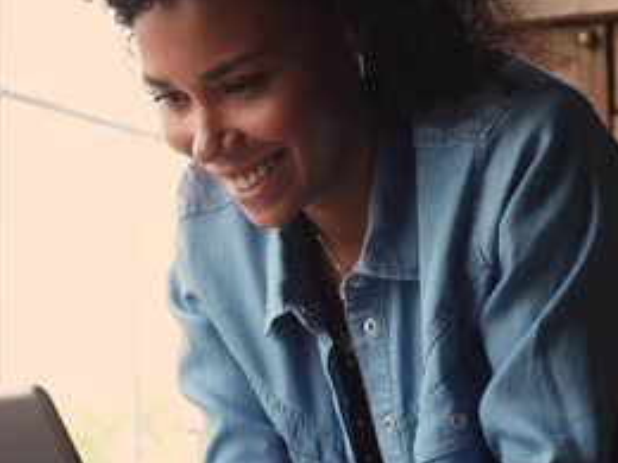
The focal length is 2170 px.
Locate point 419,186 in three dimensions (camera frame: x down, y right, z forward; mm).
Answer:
(-37, 90, 1768)

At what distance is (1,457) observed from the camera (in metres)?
1.40

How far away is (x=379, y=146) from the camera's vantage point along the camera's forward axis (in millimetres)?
1835

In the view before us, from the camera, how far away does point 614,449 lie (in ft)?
5.72

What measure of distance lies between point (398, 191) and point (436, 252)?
110 mm

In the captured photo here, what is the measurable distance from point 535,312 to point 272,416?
383mm

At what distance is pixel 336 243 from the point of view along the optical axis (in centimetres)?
190

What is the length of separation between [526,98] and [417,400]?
10.6 inches

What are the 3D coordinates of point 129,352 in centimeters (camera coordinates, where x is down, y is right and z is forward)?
(22, -33, 396)

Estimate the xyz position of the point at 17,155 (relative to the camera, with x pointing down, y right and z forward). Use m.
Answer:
(-0.12, -0.48, 3.55)

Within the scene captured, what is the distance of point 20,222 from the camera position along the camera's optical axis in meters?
3.60

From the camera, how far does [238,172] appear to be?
180 cm

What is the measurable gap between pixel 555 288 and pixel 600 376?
74 mm

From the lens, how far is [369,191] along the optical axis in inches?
73.2

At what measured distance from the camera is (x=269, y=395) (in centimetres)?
195

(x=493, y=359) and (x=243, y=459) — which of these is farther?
(x=243, y=459)

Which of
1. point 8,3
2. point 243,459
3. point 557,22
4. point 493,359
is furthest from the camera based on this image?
point 557,22

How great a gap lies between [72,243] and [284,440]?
1.84 meters

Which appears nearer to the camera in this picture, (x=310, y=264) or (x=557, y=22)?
(x=310, y=264)

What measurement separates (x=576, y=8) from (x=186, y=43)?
8.60 feet

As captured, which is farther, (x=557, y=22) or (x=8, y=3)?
(x=557, y=22)

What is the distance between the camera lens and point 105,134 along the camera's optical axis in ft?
12.7

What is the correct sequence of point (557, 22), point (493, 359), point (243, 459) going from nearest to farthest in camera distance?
point (493, 359) → point (243, 459) → point (557, 22)
